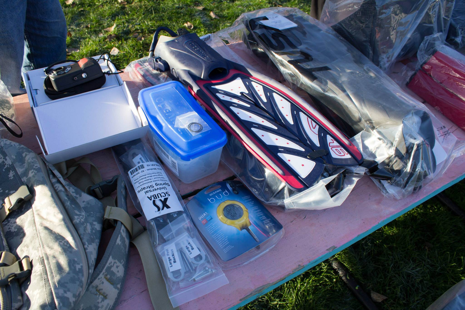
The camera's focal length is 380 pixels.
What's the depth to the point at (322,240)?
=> 28.9 inches
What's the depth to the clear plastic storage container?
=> 29.0 inches
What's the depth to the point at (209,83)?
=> 33.8 inches
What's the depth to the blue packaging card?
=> 28.1 inches
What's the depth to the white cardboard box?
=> 30.9 inches
